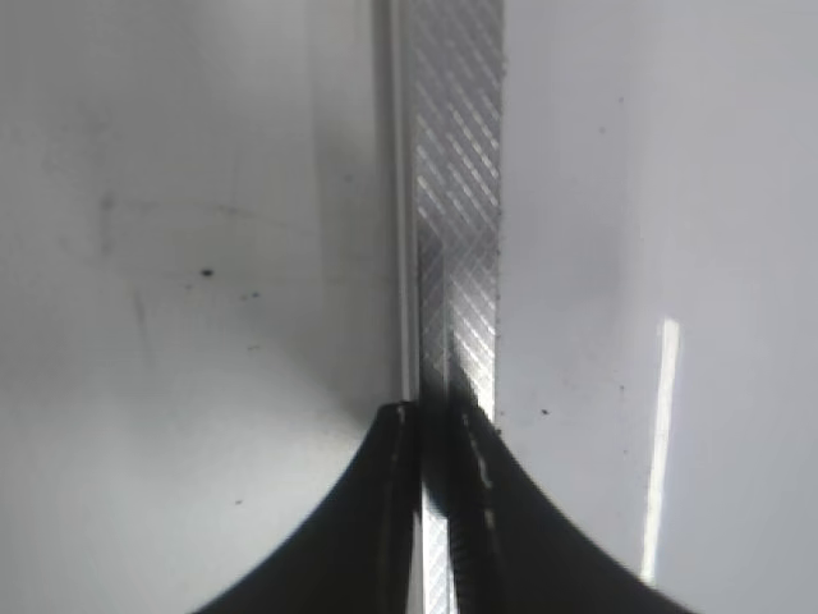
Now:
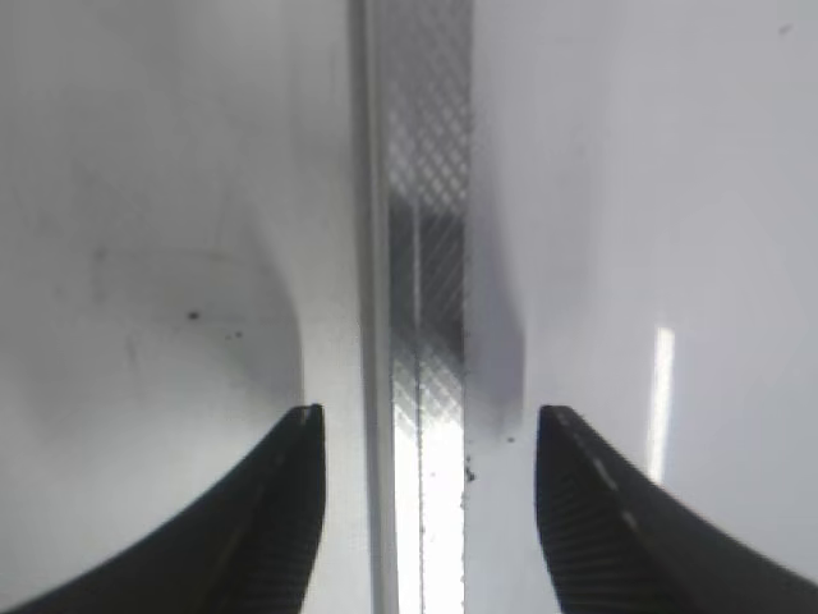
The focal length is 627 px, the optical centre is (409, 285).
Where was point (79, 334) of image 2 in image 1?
[81, 291]
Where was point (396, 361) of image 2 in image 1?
[424, 327]
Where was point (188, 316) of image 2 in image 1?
[200, 274]
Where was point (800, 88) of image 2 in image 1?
out of view
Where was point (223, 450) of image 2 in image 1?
[236, 421]
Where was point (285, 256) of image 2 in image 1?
[304, 210]
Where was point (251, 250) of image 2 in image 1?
[267, 202]
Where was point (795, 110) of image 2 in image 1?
out of view
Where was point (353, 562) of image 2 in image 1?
hidden
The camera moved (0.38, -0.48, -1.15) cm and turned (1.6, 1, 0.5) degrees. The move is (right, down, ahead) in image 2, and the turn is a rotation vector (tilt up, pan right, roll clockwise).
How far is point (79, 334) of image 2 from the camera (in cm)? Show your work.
Match in image 1: (81, 291)
Lens distortion: small
With the camera's turn undone = (81, 291) rotated by (-1.6, -1, -0.5) degrees = (67, 312)
Shift in y = 312 - 334 = -22 px
Pixels from centre = 312 - 285 = 27 px
Depth = (focal length * move down - pixels from centre * move ahead) / shift = (627 * (-0.48) - 27 * (-1.15)) / (-22) = (-300.96 - (-31.05)) / (-22) = -269.91 / (-22) = 12.3 cm
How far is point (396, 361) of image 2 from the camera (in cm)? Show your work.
Match in image 1: (424, 327)
Lens distortion: small
With the camera's turn undone = (424, 327) rotated by (-1.6, -1, -0.5) degrees = (414, 345)
Shift in x = 414 - 396 = 18 px
Pixels from centre = 414 - 409 = 5 px
Depth = (focal length * move right - pixels from centre * move ahead) / shift = (627 * 0.38 - 5 * (-1.15)) / 18 = (238.26 - (-5.75)) / 18 = 244.01 / 18 = 13.6 cm
